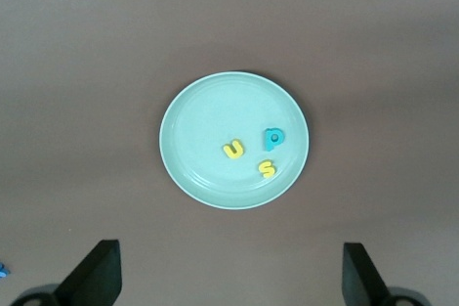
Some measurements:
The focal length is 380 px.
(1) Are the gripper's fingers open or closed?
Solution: The fingers are open, with a wide gap between them.
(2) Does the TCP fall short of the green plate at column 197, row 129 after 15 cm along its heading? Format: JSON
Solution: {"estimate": true}
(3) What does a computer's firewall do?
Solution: It filters network traffic to block unwanted connections.
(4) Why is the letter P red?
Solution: The letter P is actually blue, not red.
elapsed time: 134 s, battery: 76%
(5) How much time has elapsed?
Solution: 134 seconds have elapsed.
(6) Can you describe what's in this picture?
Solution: A round, pale turquoise plate holding a few small colourful letters sits on a plain grey-brown surface, with two dark gripper fingers at the bottom edge.
